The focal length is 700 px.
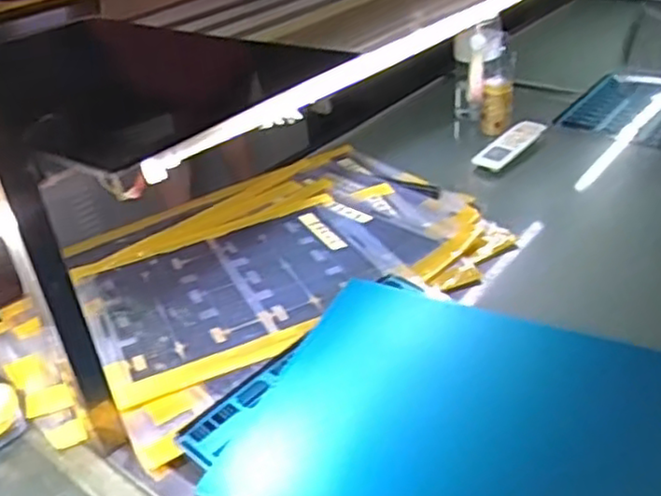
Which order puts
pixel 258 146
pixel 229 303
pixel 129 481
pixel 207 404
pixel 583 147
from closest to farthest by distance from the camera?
pixel 129 481
pixel 207 404
pixel 229 303
pixel 583 147
pixel 258 146

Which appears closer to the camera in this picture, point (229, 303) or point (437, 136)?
point (229, 303)

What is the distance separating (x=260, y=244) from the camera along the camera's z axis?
3.117 ft

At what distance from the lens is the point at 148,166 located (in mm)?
609

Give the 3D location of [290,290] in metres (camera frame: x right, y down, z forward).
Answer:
(-0.049, 0.052, 0.856)

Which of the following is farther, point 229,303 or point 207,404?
point 229,303

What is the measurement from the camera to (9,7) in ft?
5.33

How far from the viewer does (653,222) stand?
1093 millimetres

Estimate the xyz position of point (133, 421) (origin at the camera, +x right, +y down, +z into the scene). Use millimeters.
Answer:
(-198, 175, 699)

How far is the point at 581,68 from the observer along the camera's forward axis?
1317 millimetres

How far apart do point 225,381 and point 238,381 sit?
1.5cm

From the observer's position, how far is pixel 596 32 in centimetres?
138.3

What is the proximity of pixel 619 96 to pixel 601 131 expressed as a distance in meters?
0.13

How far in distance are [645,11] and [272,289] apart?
0.93m

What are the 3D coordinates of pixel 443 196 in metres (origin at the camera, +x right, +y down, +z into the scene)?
(0.163, -0.075, 1.007)

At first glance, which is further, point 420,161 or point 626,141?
point 626,141

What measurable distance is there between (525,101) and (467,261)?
63.7cm

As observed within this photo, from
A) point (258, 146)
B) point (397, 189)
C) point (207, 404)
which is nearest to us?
point (207, 404)

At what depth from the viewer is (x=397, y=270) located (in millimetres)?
863

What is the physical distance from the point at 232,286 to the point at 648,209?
67.0 cm

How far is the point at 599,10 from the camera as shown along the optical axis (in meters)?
1.41

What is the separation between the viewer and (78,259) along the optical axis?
975 mm

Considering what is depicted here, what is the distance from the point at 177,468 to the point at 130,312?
9.85 inches
